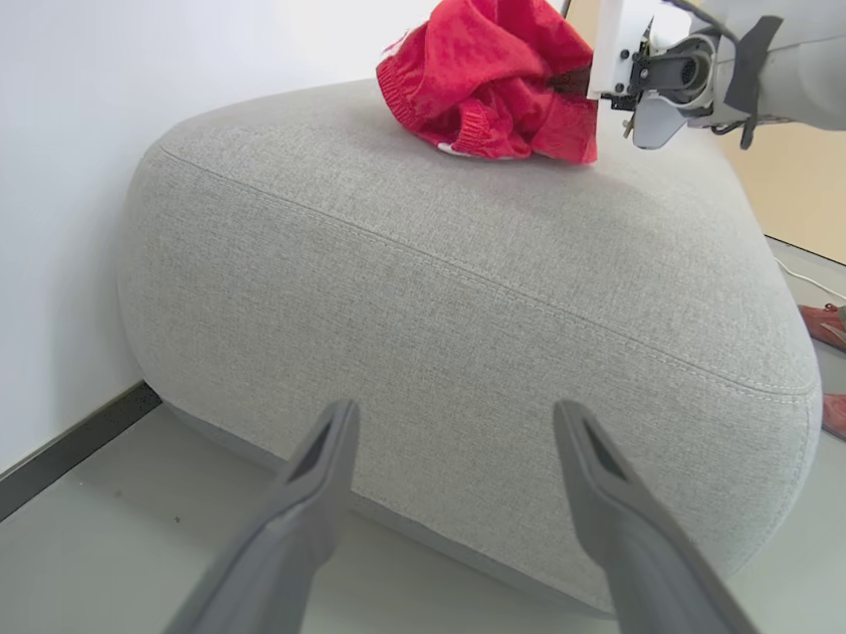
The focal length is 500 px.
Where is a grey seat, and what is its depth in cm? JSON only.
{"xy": [366, 267], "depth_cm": 32.6}
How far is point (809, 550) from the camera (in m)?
0.662
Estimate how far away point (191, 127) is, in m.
0.375
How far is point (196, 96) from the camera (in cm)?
45.5
